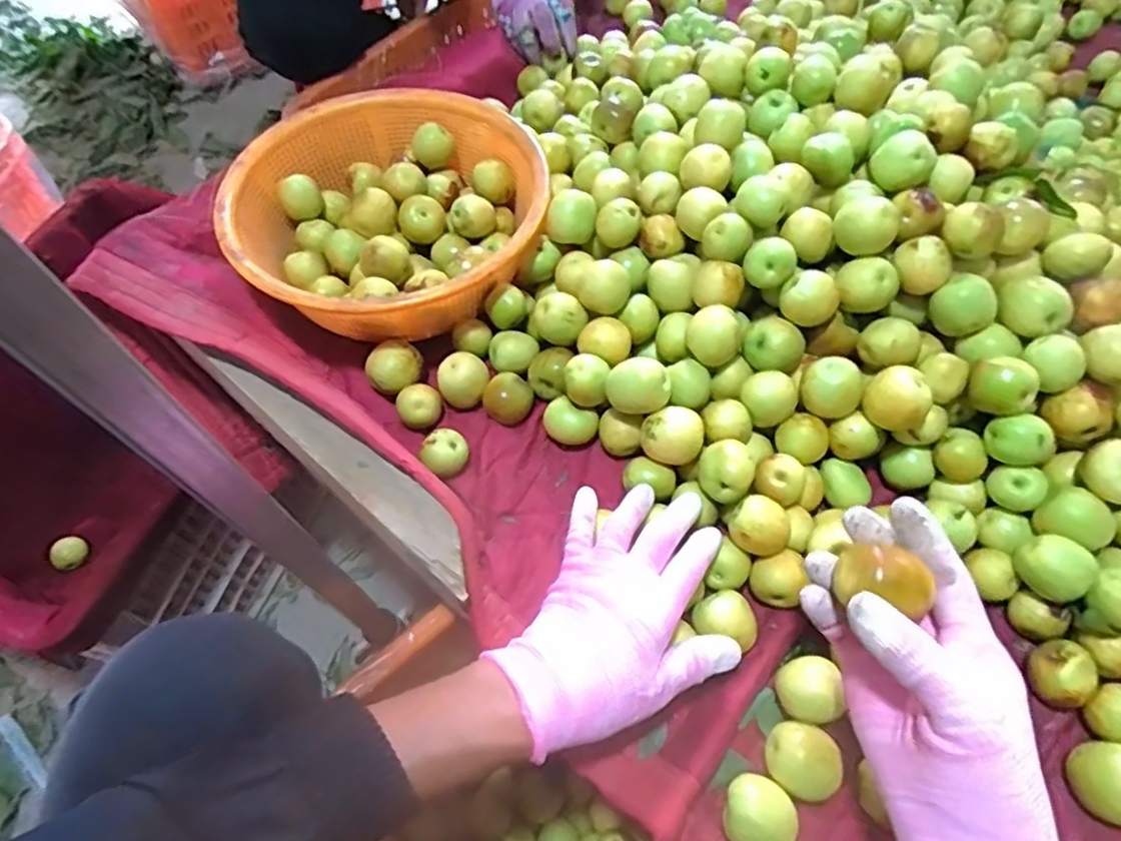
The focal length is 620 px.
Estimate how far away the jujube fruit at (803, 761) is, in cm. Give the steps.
Edges: (803, 722), (803, 801)
Real size ≈ 4.7 cm
Apparent size = 801 − 722 = 79 px
Depth = focal length × real size ÷ apparent size = 620 × 4.7 ÷ 79 = 36.9 cm
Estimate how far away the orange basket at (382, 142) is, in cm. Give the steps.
Edges: (212, 208), (548, 208)
Real size ≈ 29.2 cm
Apparent size = 548 − 212 = 336 px
Depth = focal length × real size ÷ apparent size = 620 × 29.2 ÷ 336 = 53.9 cm
